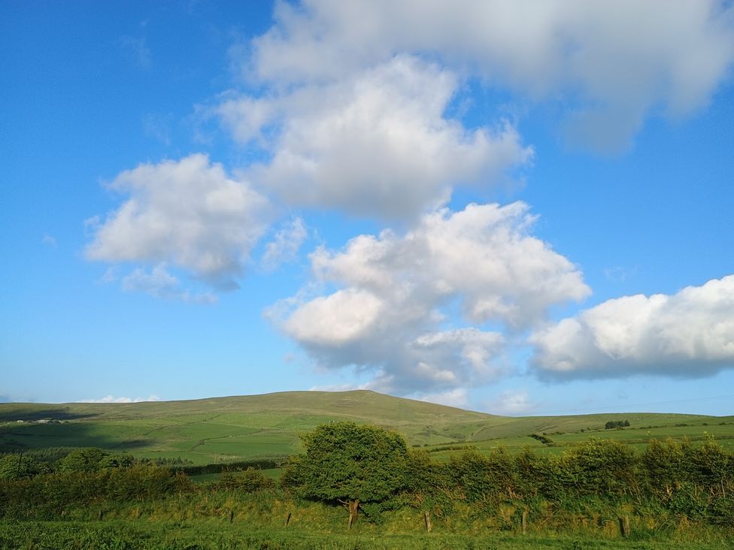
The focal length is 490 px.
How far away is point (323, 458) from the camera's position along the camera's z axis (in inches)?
1875

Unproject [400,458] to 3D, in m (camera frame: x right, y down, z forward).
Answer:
(3.26, 17.89, 47.72)

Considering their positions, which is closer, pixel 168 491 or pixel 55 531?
pixel 55 531

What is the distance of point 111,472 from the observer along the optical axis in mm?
52281

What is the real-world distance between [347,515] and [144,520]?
61.8ft

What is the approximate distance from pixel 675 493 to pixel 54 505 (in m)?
53.8

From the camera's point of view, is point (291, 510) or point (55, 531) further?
point (291, 510)

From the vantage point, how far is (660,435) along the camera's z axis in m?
75.0

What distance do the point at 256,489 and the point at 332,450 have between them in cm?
1541

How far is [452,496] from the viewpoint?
143 feet

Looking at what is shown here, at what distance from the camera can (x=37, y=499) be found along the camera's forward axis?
48500 millimetres

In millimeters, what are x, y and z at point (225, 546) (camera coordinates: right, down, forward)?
(-6387, 12315, 22219)

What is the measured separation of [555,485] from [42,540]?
34.2 meters

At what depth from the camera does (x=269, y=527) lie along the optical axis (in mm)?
41844

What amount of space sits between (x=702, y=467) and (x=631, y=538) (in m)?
7.74

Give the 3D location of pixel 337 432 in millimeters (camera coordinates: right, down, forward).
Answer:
(-2924, 15508, 48281)

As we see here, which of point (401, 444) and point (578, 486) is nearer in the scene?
point (578, 486)

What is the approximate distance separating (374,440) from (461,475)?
8.88 m

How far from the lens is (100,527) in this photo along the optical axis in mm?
31391

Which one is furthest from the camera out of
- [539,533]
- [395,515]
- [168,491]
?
[168,491]

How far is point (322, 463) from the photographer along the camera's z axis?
156 feet

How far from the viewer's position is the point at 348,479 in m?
45.4

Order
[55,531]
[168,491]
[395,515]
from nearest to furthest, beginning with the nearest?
[55,531]
[395,515]
[168,491]
